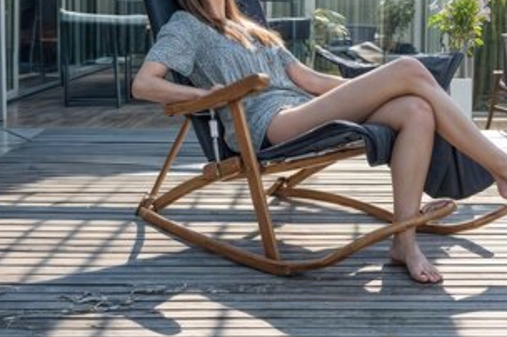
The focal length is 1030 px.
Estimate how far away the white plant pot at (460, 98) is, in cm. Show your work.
Edge pixels: (468, 77), (468, 117)
Actual size ≈ 28.0 cm
Size in the image = 117 - 77 = 40 px
Distance from the camera = focal length × actual size / size in the image = 1030 × 28.0 / 40 = 721.0 cm
